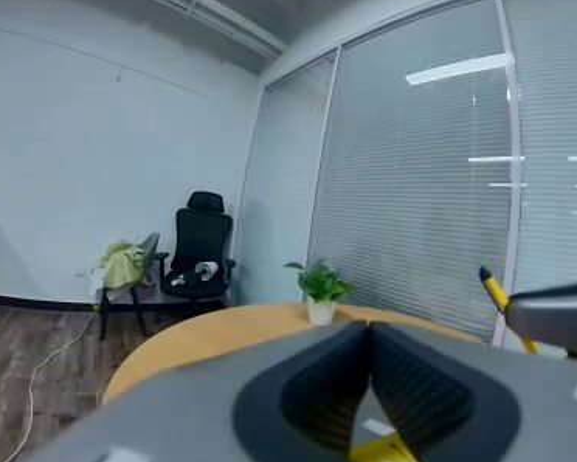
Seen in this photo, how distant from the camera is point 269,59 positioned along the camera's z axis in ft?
7.482

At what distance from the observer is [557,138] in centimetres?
42.2

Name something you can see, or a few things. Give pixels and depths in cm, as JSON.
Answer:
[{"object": "office chair", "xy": [203, 251], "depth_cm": 216.0}]

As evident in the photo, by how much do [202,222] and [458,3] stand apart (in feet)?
8.151

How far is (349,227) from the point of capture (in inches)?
47.14

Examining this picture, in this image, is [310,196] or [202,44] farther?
[202,44]

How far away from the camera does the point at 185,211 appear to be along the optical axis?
2168 millimetres

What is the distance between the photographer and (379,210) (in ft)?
3.470

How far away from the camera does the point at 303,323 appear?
779mm

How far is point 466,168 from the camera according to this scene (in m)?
0.719

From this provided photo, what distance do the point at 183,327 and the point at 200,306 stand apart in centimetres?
177.9

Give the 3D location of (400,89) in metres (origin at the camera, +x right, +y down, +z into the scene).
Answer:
(0.547, -0.743, 0.976)

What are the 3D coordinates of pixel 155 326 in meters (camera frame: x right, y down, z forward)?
(-1.144, 0.801, 1.937)

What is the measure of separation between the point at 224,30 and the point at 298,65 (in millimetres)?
859

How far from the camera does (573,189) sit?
0.394 meters

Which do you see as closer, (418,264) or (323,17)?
(418,264)

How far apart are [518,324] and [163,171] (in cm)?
244.2

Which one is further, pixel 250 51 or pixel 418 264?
pixel 250 51
